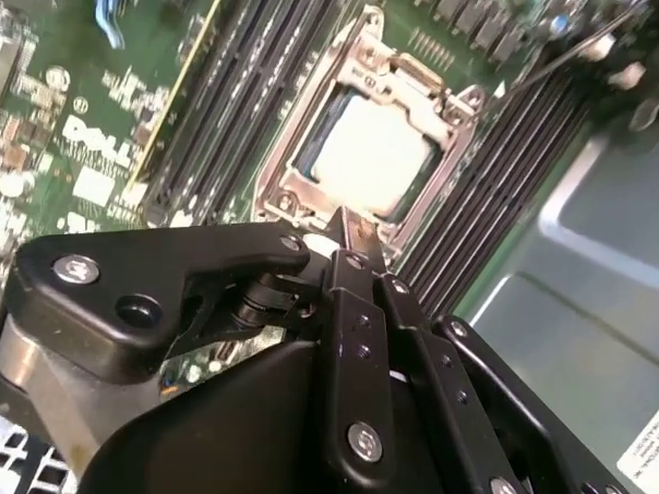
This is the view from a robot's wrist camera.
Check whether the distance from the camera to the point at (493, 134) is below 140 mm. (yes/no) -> No
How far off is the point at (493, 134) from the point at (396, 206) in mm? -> Roughly 56 mm
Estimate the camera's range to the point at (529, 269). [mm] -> Roughly 204 mm
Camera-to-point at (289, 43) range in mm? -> Roughly 172 mm
